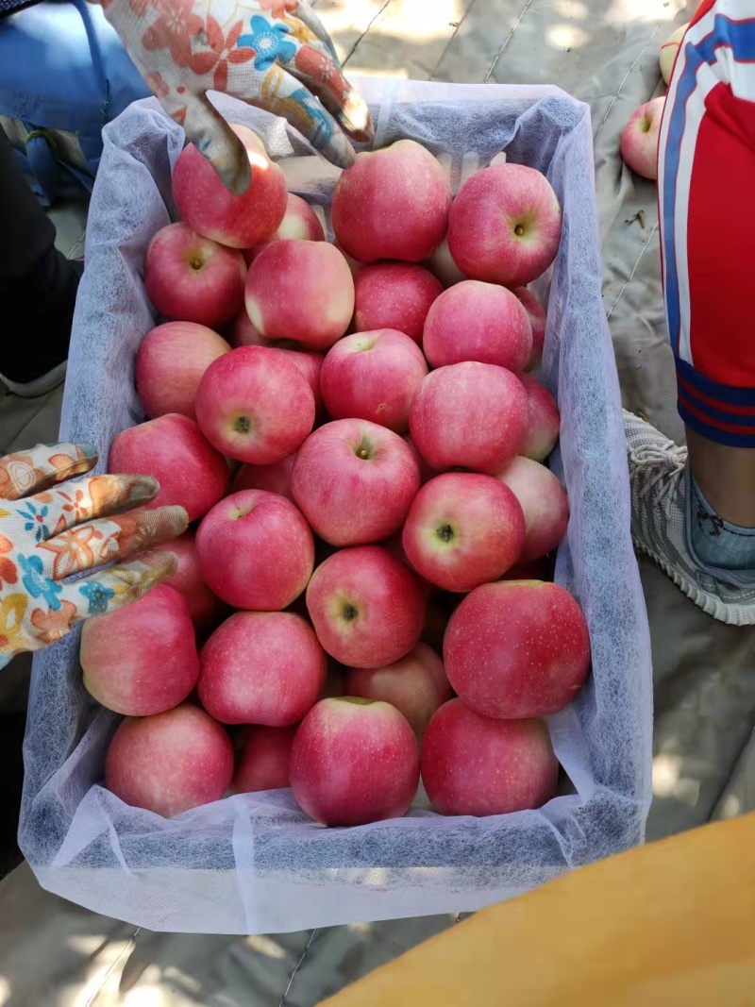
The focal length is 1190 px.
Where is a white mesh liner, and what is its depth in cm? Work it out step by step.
Position in the image: (594, 562)
Edges: (298, 926), (437, 86)
Size in pixels = sqrt((437 - 298)**2 + (926 - 86)**2) = 851 px
True size ~ 49.5 cm
Depth = focal length * true size / size in pixels = 1190 * 49.5 / 851 = 69.2 cm
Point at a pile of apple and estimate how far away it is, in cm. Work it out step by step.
Position in the image: (347, 499)
Edges: (327, 822), (373, 152)
Size in pixels = sqrt((373 - 327)**2 + (822 - 152)**2) = 672 px
True size ~ 42.0 cm
Depth = focal length * true size / size in pixels = 1190 * 42.0 / 672 = 74.4 cm
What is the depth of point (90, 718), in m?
0.734
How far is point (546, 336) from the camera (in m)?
0.849
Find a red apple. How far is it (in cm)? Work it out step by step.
Position in the image: (517, 648)
Edges: (444, 662), (589, 636)
Size in pixels = sqrt((589 - 444)**2 + (662 - 636)**2) = 147 px
True size ~ 8.4 cm
Depth = focal length * true size / size in pixels = 1190 * 8.4 / 147 = 68.0 cm
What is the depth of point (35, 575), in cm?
64.5
